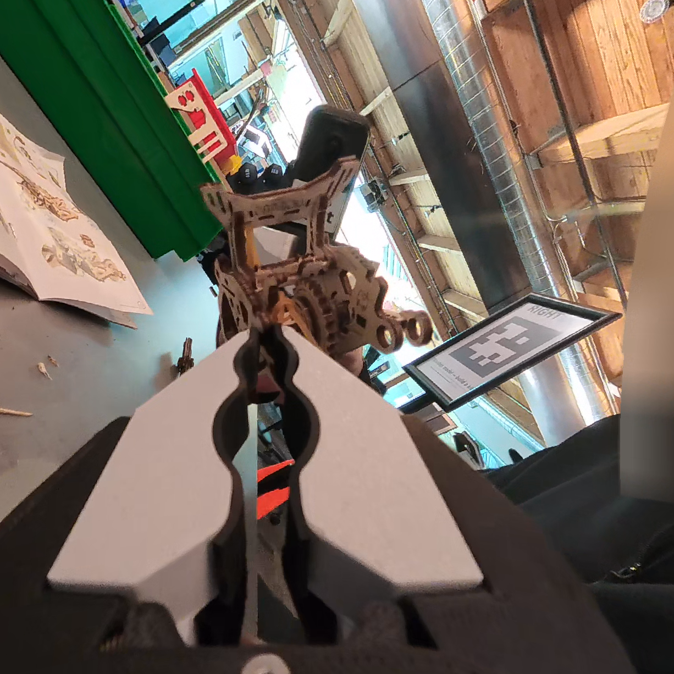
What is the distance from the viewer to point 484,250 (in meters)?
4.699

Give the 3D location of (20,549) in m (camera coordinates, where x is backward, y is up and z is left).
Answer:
(-0.058, -0.033, 0.049)

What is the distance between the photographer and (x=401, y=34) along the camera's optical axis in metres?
4.076

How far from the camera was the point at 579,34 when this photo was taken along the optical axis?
374.6cm

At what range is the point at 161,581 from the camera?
2.26 inches

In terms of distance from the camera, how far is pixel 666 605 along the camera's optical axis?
0.711ft

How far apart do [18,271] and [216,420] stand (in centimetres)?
16.9

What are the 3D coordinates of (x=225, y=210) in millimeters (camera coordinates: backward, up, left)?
(-149, 41, 40)

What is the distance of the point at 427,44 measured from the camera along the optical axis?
4.137 metres

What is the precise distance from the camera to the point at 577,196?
4.438m

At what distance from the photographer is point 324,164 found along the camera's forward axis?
1.045 feet

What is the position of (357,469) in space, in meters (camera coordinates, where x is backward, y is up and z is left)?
(-0.081, -0.025, -0.003)

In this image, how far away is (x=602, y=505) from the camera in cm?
32.1
